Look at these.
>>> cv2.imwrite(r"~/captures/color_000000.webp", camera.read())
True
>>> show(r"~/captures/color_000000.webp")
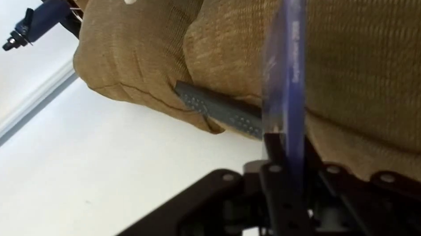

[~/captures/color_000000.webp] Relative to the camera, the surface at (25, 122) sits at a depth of 218 cm.
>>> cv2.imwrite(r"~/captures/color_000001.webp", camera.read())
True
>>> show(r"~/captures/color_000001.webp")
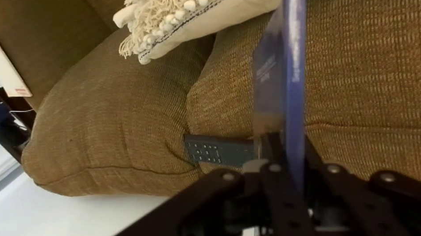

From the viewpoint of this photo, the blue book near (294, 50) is 13 cm away.
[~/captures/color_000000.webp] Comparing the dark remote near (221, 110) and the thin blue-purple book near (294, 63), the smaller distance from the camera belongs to the thin blue-purple book.
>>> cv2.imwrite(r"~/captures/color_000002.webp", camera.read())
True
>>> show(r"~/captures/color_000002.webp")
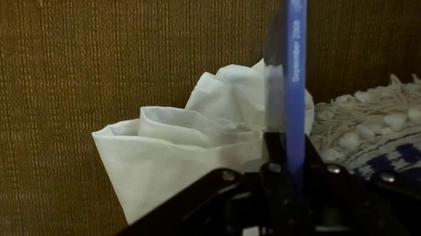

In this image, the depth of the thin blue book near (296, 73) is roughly 14 cm.
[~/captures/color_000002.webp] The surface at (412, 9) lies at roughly 33 cm from the camera.
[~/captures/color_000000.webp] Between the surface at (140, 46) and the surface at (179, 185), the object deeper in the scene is the surface at (179, 185).
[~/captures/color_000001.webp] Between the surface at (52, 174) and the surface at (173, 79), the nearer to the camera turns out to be the surface at (173, 79).
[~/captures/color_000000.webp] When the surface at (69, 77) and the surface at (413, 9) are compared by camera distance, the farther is the surface at (69, 77).
